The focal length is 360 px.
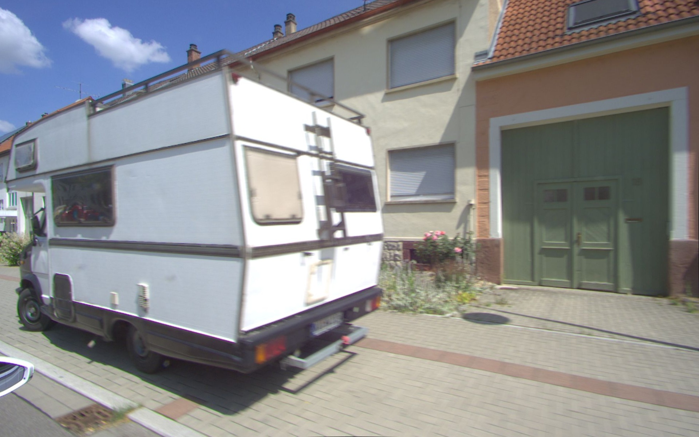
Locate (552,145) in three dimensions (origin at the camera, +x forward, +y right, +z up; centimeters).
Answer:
(766, 434, 163)

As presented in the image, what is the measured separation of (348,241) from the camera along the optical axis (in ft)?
11.0

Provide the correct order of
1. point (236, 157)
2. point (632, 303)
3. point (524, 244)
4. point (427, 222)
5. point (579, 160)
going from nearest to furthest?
point (236, 157) < point (632, 303) < point (579, 160) < point (524, 244) < point (427, 222)

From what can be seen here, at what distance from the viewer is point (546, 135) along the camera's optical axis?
7.71 metres

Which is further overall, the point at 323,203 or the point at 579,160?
the point at 579,160

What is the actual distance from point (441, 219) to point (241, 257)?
695 centimetres

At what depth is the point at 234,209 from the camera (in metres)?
2.60

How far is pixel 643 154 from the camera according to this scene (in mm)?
6823

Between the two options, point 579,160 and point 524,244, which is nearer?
point 579,160

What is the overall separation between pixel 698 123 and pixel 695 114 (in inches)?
6.7

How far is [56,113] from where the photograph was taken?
161 inches

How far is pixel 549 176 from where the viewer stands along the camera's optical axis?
769 cm

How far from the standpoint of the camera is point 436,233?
8.85 meters

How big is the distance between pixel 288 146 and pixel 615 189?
7045 mm

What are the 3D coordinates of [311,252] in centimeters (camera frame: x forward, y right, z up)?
(315, -34, -23)

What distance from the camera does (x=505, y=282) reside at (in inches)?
319

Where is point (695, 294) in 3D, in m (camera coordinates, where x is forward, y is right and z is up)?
(6.21, 6.00, -1.16)

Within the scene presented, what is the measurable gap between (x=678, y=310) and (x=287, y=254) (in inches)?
257

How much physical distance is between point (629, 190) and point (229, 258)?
7.70 metres

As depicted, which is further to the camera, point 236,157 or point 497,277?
point 497,277

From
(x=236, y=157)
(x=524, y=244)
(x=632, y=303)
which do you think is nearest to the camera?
(x=236, y=157)

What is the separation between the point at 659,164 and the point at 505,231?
296 cm

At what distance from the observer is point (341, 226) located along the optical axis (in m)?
3.39
